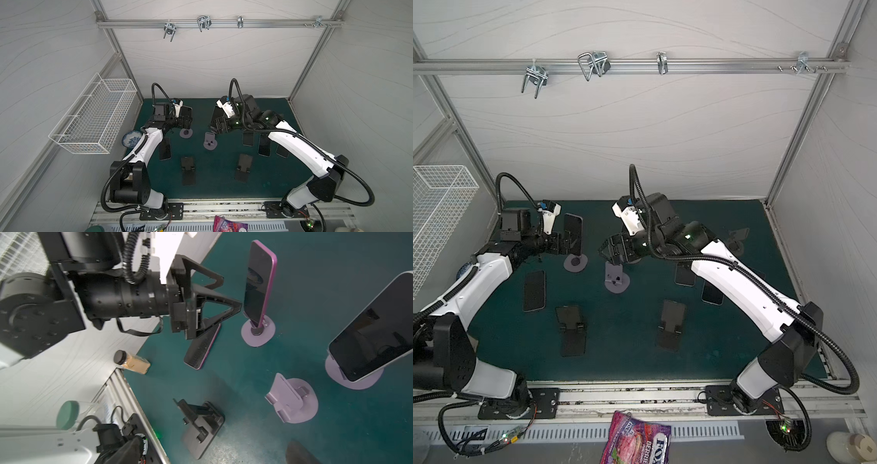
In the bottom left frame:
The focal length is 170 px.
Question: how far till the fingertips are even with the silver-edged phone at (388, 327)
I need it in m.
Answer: 0.140 m

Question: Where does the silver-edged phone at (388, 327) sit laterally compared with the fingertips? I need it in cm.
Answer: right 22.2 cm

